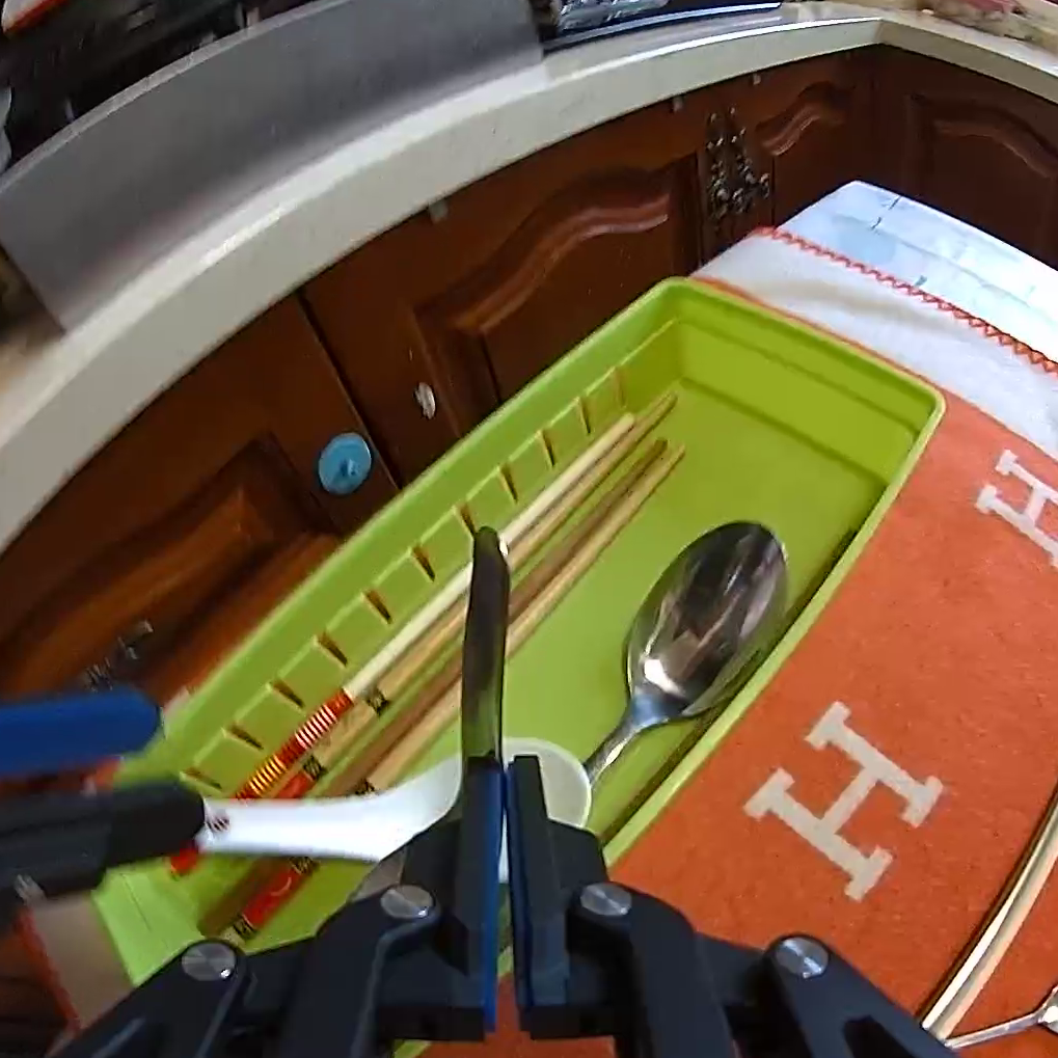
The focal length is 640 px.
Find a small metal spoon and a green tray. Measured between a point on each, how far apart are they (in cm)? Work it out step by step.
Small metal spoon: pixel (711, 617), depth: about 16.8 cm
Green tray: pixel (804, 434), depth: about 21.8 cm
Difference across the image: about 9.1 cm
Depth difference = 21.8 - 16.8 = 5.0 cm
Distance = sqrt(difference across the image^2 + depth difference^2) = sqrt(9.1^2 + 5.0^2) = 10.4 cm
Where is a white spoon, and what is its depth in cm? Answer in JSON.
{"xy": [371, 828], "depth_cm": 16.9}
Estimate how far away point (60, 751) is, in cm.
11.7
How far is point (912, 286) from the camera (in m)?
0.255
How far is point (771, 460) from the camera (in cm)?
21.9
